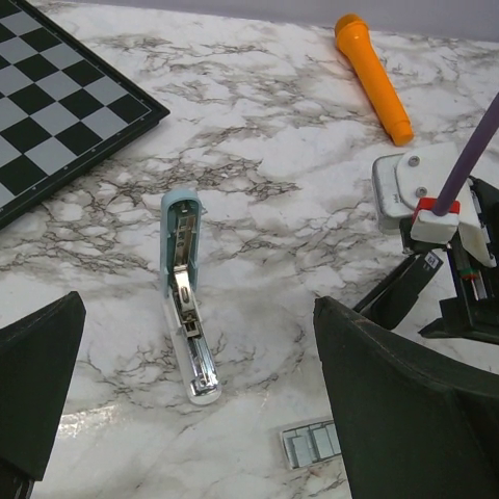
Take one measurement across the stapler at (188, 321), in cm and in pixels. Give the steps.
Real size ≈ 17.3 cm
Opposite edges: (174, 191), (198, 403)
Apparent size = √((198 − 174)² + (403 − 191)²) = 213 px
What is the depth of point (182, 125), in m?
0.49
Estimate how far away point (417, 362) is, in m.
0.09
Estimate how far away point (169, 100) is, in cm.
50.2
